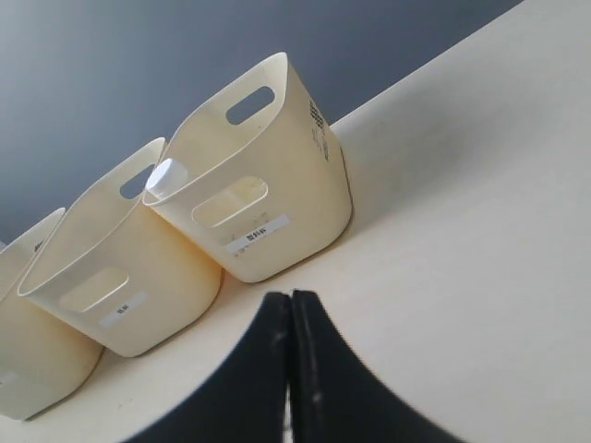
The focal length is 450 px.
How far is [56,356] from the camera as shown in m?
0.529

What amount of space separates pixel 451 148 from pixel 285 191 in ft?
0.584

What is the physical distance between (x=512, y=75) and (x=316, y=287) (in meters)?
0.310

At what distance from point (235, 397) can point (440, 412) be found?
0.818ft

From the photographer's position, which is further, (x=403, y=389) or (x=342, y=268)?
(x=342, y=268)

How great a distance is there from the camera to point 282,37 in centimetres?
90.8

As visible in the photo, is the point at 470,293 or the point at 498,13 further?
the point at 498,13

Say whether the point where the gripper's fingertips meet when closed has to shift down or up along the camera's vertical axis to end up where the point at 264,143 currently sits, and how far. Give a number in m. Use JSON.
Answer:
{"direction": "up", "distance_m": 0.083}

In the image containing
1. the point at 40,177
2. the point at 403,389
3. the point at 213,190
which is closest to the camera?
the point at 403,389

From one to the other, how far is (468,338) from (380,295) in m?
0.086

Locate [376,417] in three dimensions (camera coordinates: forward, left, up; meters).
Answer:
(0.065, -0.012, -0.031)

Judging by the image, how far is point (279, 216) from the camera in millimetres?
433

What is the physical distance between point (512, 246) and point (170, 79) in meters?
0.792

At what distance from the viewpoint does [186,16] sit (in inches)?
34.56

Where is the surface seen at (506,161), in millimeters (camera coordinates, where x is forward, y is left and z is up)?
(400, -185, 36)

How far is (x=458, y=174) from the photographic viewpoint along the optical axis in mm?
425

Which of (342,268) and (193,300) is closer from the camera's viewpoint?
(342,268)

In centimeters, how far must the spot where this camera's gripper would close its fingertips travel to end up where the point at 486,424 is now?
19.8

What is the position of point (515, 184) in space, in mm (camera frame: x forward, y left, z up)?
(375, -181, 15)

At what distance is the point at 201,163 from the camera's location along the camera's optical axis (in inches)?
23.12

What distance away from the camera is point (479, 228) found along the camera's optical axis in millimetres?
363

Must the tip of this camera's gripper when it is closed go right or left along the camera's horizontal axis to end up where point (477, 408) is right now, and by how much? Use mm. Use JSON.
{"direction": "right", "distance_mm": 107}

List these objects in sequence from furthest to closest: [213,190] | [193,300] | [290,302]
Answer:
[193,300]
[213,190]
[290,302]

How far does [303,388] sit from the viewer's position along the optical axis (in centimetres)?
7.9

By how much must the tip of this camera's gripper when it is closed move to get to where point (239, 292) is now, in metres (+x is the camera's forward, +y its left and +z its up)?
(0.384, 0.060, -0.068)

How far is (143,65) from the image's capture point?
927mm

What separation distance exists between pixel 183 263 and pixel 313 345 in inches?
16.46
